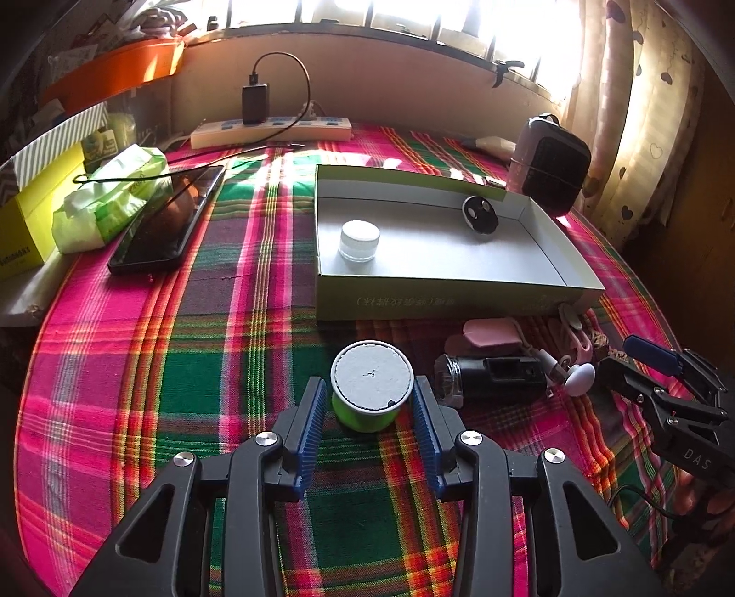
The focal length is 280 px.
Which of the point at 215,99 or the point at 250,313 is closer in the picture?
the point at 250,313

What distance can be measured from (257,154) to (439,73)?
1.406ft

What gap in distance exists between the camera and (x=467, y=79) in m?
0.43

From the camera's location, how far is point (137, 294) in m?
0.15

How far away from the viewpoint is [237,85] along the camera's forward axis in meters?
0.37

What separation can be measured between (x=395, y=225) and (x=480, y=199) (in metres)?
0.10

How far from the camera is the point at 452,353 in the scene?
0.500ft

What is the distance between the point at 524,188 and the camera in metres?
0.31

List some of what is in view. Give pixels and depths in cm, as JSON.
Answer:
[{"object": "plaid tabletop", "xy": [193, 368], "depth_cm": 13.0}, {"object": "phone", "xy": [167, 220], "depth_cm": 19.4}]

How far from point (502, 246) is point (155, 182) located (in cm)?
35.9

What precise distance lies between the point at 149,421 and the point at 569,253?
35.1 centimetres

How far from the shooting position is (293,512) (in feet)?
0.32

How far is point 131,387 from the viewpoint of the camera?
0.369 feet

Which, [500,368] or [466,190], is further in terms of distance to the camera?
[466,190]

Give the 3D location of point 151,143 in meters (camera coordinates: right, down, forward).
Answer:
(-0.387, -0.302, 0.328)

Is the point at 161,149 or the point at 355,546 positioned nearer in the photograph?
the point at 355,546

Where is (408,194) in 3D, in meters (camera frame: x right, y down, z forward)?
(0.039, -0.113, 0.255)

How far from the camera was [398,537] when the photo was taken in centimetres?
9.5
